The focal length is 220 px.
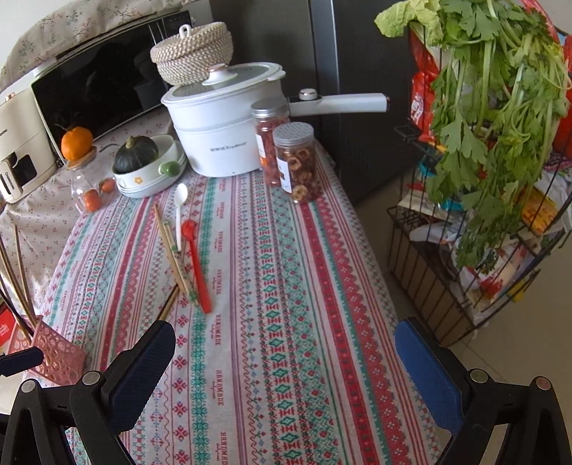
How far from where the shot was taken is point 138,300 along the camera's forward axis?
0.336 m

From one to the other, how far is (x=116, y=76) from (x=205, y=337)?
0.651 meters

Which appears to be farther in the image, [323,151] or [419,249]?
[323,151]

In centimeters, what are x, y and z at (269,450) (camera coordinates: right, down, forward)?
(-1.7, 19.8, 19.1)

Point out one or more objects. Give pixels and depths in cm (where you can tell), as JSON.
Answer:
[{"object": "pink holder", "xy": [59, 352]}, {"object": "red spoon", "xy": [196, 260], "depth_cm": 37.2}]

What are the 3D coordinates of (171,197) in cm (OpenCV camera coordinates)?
(-23.0, -8.5, 48.7)

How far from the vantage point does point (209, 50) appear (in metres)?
0.389

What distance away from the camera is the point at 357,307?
286 millimetres

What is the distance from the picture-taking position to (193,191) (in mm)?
491

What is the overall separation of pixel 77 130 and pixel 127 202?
215 mm

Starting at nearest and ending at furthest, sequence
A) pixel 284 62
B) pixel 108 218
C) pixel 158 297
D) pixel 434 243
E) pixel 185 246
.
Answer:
pixel 158 297
pixel 185 246
pixel 434 243
pixel 108 218
pixel 284 62

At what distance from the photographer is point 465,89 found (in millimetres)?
137

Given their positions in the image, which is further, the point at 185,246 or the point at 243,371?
the point at 185,246

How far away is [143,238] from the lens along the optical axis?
1.384ft

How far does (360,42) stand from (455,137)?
516 millimetres

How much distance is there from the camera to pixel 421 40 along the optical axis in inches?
9.61

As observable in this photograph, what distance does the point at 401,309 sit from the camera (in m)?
0.583

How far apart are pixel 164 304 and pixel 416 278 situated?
475 mm
